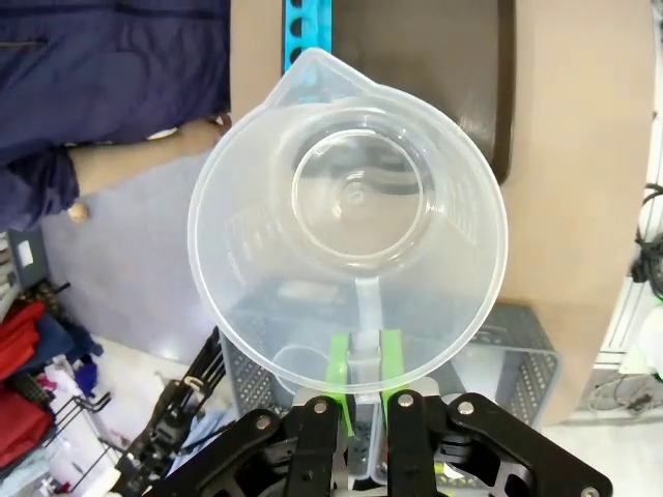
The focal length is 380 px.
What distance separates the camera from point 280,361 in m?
0.119

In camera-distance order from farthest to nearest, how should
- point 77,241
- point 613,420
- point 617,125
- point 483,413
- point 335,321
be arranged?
point 77,241 > point 613,420 > point 617,125 > point 335,321 > point 483,413

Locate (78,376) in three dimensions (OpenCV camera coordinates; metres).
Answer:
(-2.003, 0.955, 2.358)

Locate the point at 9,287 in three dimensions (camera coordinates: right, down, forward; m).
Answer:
(-2.193, 0.223, 1.856)

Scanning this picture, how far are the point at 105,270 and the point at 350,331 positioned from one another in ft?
7.673

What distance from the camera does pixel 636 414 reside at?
4.624 ft

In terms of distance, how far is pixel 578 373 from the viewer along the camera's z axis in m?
0.520

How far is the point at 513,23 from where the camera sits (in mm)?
343

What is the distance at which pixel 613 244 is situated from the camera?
17.14 inches

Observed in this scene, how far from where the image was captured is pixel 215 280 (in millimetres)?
115

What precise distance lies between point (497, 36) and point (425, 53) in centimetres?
9.6

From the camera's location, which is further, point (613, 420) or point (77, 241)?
point (77, 241)

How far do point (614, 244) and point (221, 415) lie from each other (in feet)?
6.688

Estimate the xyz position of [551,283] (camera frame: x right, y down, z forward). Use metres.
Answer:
(0.314, 0.042, 0.481)

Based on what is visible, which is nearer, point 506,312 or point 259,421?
point 259,421

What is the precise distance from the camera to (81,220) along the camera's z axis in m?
1.850

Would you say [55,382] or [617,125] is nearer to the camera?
[617,125]

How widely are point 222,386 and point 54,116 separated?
2.027 m

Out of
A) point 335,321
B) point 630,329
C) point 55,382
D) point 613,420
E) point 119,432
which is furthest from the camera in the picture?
point 119,432

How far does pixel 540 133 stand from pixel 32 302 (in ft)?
9.555

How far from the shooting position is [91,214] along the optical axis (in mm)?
1872

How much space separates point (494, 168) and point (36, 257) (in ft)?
9.263

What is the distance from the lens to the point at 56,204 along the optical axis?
406 mm
